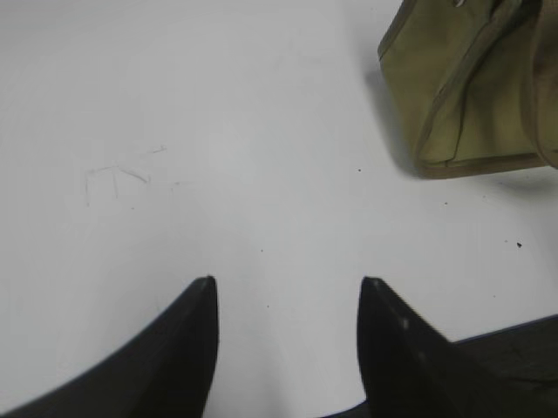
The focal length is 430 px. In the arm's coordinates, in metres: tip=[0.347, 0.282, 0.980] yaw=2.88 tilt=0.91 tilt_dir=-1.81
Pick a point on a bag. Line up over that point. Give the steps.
Bag: at (462, 87)
Where the gripper would land: (291, 397)
Offset right in the picture ~ 0.125 m
Offset up in the picture ~ 0.193 m
Picture right, in the arm's axes = (cos(yaw), sin(yaw)) = (cos(2.88), sin(2.88)) = (-0.966, 0.259)
Picture up, in the arm's axes = (-sin(yaw), cos(yaw)) = (-0.259, -0.966)
Move = offset right * picture right + offset up * picture up = 0.125 * (-0.966, 0.259) + 0.193 * (-0.259, -0.966) = (-0.171, -0.154) m
New position = tip + move = (0.347, 0.282) + (-0.171, -0.154) = (0.176, 0.128) m
Length of the move = sqrt((-0.171)**2 + (-0.154)**2) = 0.230 m
Lined up before the move (within 0.02 m)? 0.230 >= 0.02, so no
